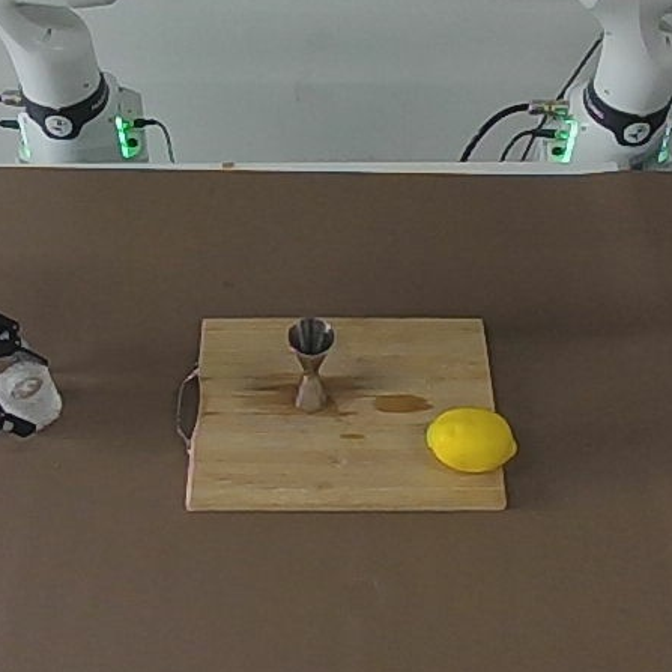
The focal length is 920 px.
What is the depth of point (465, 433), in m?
0.929
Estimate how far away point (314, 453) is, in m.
0.974
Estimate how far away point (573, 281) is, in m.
1.141
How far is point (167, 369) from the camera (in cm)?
105.7
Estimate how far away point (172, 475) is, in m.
0.976
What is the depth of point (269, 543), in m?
0.933
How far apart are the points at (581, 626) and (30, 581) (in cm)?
53.7
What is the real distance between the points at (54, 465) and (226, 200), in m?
0.424
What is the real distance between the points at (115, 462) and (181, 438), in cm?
7.4
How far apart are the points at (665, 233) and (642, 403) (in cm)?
26.3
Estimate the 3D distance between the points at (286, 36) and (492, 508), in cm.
119.0
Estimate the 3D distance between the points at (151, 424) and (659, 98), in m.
0.818
